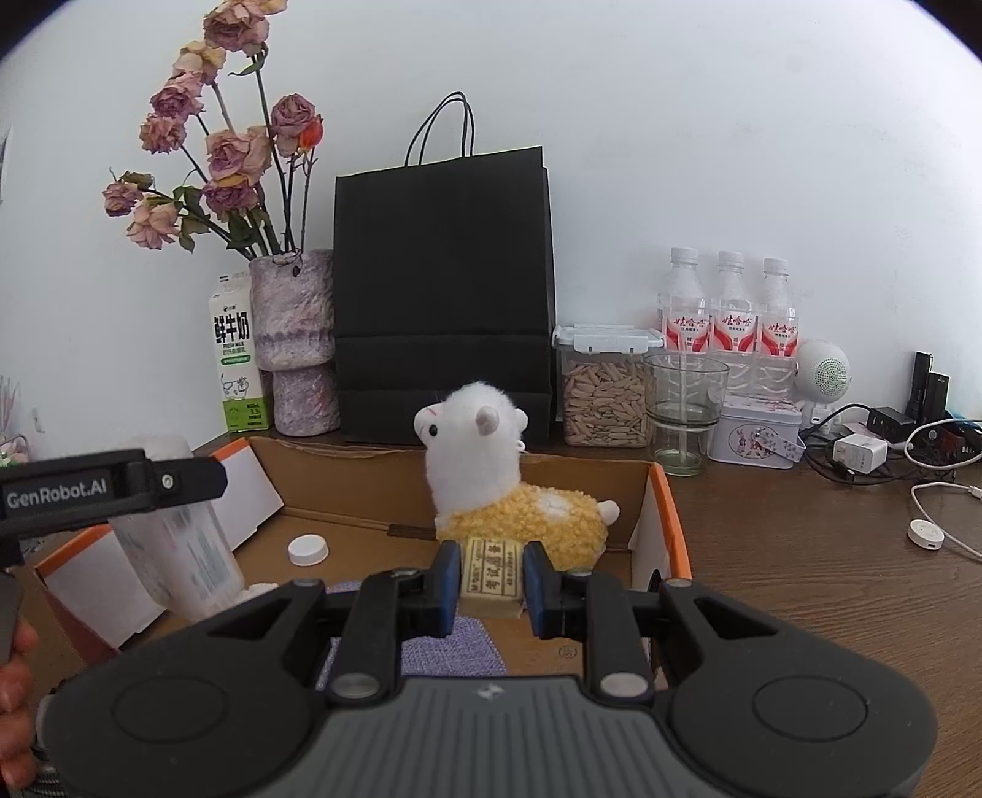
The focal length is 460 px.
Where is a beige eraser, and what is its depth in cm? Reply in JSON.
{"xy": [492, 563], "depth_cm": 12.6}
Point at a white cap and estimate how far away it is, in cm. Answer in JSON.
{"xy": [308, 550], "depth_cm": 30.4}
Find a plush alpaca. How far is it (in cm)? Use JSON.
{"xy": [472, 433], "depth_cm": 25.0}
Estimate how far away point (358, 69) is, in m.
0.479
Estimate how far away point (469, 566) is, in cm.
12.5
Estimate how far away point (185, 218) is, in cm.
43.8
